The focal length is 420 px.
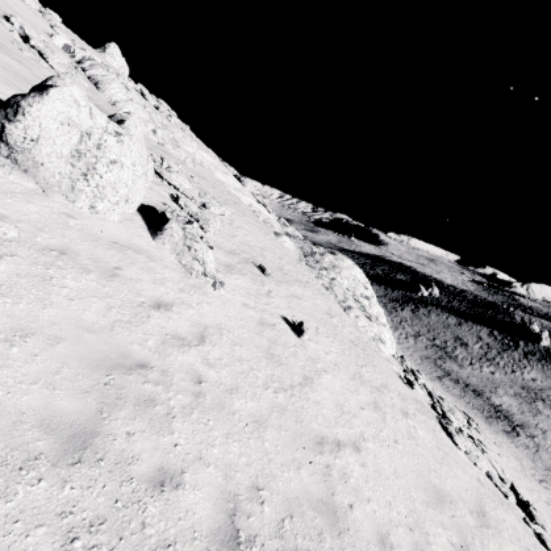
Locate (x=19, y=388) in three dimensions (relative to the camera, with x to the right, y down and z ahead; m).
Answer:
(-3.11, 1.37, 5.25)

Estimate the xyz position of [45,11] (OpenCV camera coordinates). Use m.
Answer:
(-15.02, -17.31, 27.50)

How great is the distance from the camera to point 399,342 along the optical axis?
6174cm

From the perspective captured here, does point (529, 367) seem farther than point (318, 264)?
Yes

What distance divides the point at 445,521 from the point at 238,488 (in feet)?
19.5

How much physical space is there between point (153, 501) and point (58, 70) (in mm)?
19569

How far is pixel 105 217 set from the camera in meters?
10.6

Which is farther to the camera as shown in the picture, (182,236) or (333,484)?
(182,236)

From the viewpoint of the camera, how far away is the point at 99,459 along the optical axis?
5161mm

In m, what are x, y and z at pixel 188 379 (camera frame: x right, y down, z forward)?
(-1.53, 1.84, 7.57)

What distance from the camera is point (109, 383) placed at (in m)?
6.28

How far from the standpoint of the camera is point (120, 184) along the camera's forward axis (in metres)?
10.2

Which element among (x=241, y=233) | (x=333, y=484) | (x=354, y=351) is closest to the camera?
(x=333, y=484)

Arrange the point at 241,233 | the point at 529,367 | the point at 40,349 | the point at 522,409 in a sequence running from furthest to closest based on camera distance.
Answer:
the point at 529,367 > the point at 522,409 > the point at 241,233 > the point at 40,349

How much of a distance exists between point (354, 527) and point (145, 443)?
3.87m

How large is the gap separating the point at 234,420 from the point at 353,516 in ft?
8.61

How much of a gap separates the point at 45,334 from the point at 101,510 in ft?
8.95

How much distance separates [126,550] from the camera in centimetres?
451

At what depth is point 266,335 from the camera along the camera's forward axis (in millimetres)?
11434

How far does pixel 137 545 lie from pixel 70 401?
1.96 metres

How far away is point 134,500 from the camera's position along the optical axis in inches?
198

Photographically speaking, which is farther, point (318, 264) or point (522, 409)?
point (522, 409)

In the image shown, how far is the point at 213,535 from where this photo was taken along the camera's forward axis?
531 centimetres
